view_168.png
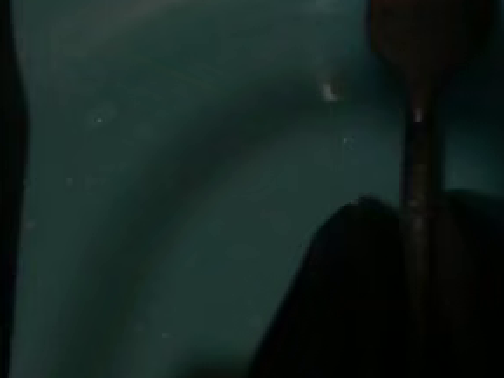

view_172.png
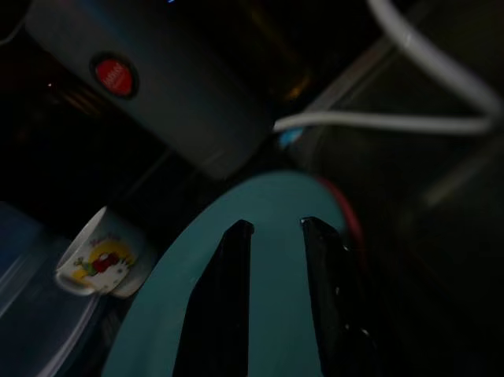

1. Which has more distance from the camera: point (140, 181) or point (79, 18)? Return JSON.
{"value": "point (140, 181)"}
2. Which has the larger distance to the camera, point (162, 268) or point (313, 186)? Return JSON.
{"value": "point (162, 268)"}
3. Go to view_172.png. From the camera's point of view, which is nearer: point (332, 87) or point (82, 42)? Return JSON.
{"value": "point (82, 42)"}
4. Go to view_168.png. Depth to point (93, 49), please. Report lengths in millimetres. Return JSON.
{"value_mm": 128}
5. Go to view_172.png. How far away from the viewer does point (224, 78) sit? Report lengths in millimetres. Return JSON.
{"value_mm": 339}
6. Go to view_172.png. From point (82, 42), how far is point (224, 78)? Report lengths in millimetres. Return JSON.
{"value_mm": 133}
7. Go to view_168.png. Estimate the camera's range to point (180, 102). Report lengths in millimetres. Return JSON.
{"value_mm": 127}
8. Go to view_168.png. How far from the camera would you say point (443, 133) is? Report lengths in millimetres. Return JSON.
{"value_mm": 110}
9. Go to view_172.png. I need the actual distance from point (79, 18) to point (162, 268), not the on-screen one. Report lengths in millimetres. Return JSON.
{"value_mm": 231}
